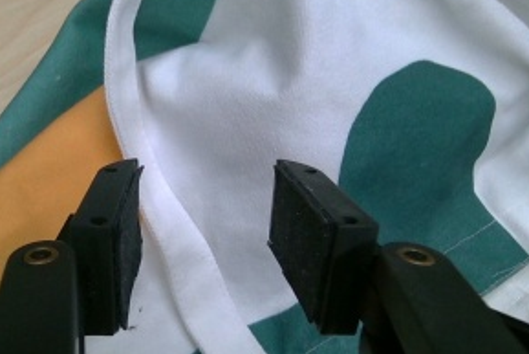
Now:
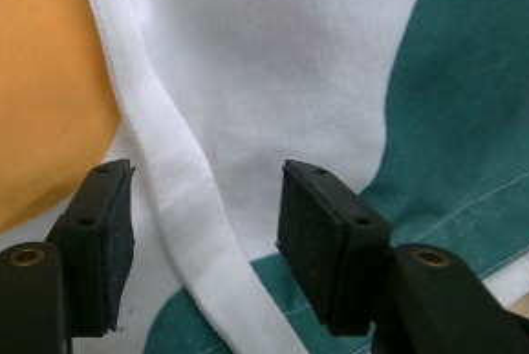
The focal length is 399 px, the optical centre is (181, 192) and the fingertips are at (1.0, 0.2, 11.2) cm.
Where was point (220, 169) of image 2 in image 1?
[219, 253]
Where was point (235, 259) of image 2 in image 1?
[235, 324]
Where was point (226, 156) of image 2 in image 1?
[223, 244]
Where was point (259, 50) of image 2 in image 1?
[241, 167]
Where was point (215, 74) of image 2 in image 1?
[210, 182]
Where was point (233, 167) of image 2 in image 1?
[229, 252]
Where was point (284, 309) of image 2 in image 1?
out of view
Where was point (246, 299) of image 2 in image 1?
out of view
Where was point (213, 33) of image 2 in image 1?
[207, 154]
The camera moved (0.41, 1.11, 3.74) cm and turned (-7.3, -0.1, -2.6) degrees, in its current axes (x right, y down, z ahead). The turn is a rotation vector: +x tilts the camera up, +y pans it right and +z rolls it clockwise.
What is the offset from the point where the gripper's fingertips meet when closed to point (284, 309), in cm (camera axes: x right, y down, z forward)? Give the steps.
In image 1: out of view, so can't triangulate
Estimated depth ≈ 13.6 cm
Right of the camera = (x - centre x) · depth / focal length = (284 - 181) · 13.6 / 399 = 3.5 cm
Down from the camera = (y - centre y) · depth / focal length = (309 - 192) · 13.6 / 399 = 4.0 cm
From the fingertips = (right, down, depth) - fingertips = (3.5, 4.0, 13.6) - (1.0, 0.2, 11.2) = (2.5, 3.8, 2.4) cm
Between the fingers? no
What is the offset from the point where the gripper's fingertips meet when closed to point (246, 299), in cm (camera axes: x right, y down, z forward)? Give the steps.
In image 1: out of view, so can't triangulate
Estimated depth ≈ 13.1 cm
Right of the camera = (x - centre x) · depth / focal length = (246 - 181) · 13.1 / 399 = 2.1 cm
Down from the camera = (y - centre y) · depth / focal length = (299 - 192) · 13.1 / 399 = 3.5 cm
From the fingertips = (right, down, depth) - fingertips = (2.1, 3.5, 13.1) - (1.0, 0.2, 11.2) = (1.1, 3.3, 1.9) cm
Between the fingers? no
